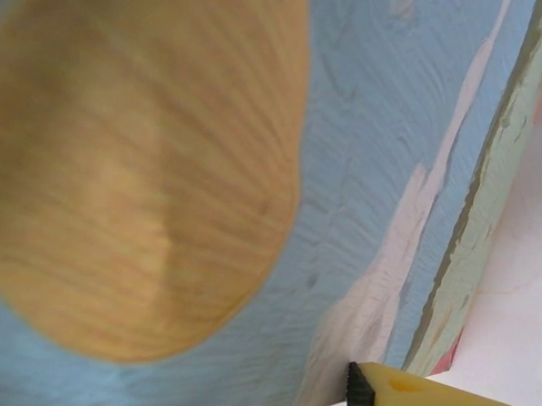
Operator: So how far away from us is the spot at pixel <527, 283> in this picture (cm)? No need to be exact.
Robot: Roughly 22cm from the viewpoint.
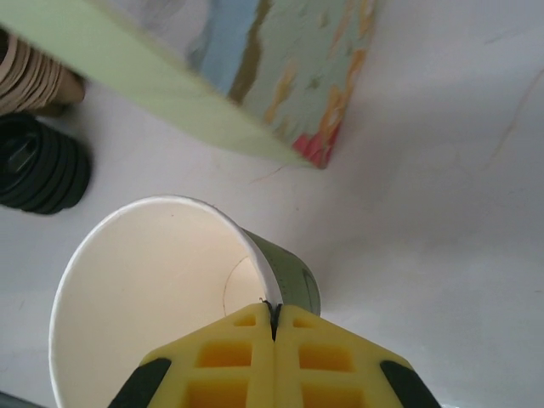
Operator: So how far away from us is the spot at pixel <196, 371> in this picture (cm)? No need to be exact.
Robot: Roughly 6cm from the viewpoint.
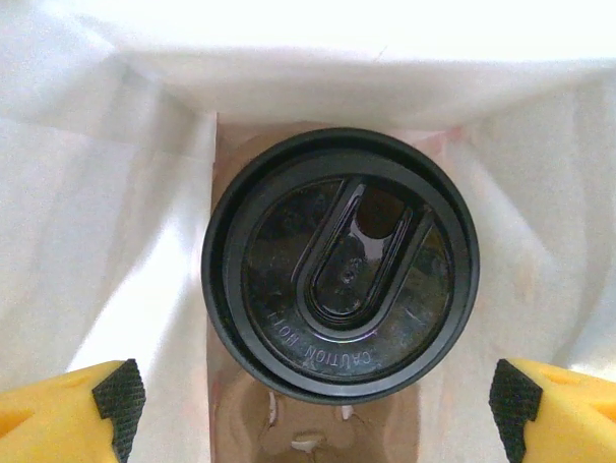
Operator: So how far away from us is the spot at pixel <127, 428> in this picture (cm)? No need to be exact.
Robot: Roughly 9cm from the viewpoint.
